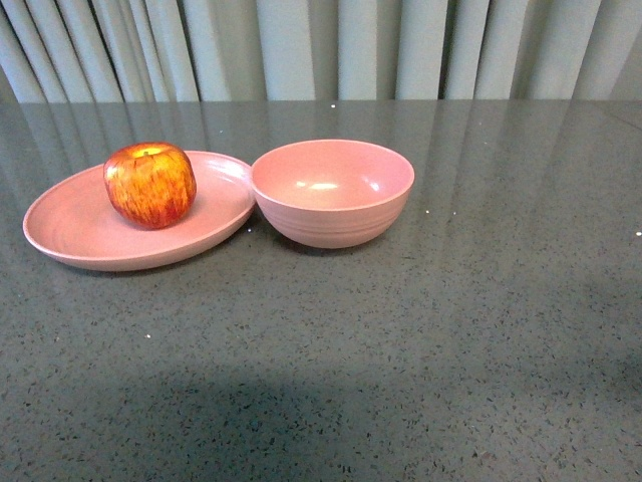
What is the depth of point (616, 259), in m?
0.317
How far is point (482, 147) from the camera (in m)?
0.523
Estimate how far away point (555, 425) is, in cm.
20.1
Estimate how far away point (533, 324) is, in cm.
25.8
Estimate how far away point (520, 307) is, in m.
0.270
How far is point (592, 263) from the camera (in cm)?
31.2
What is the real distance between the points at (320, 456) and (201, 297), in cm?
14.1
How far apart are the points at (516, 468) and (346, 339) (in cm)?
10.8
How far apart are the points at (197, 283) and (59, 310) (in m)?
0.092
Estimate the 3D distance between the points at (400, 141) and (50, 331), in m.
0.454
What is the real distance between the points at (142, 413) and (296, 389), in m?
0.082
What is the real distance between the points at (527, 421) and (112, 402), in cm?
22.0
